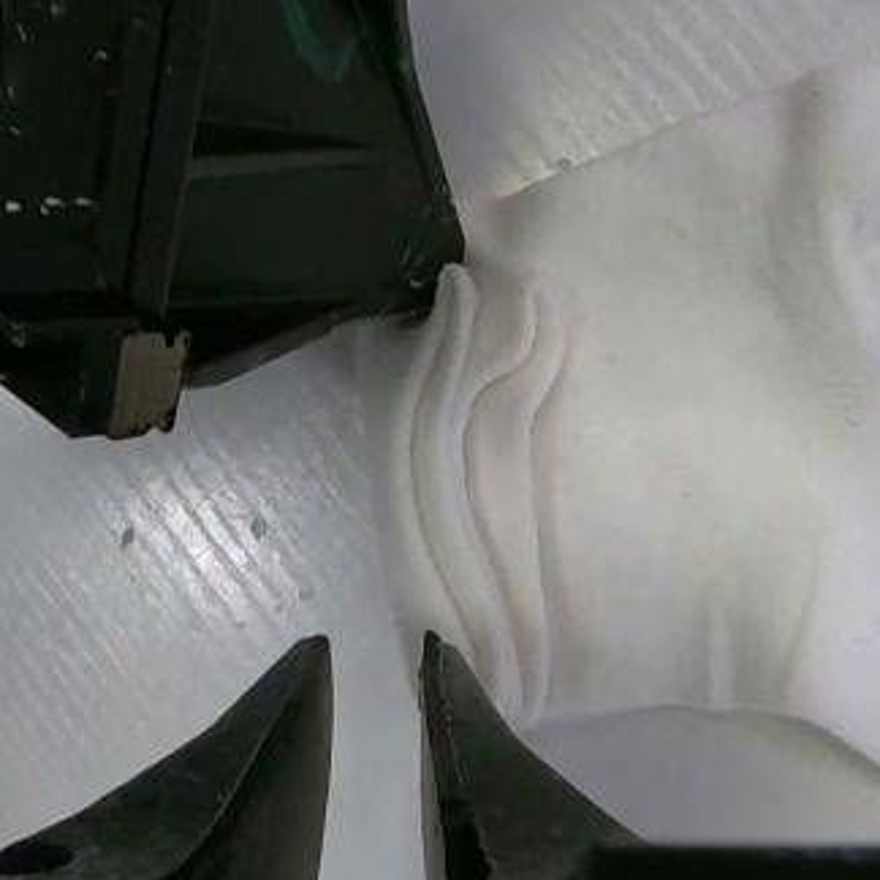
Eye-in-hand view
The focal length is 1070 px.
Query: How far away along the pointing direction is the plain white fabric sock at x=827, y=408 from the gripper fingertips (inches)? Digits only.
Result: 1.9
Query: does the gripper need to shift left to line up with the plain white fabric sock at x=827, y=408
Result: no
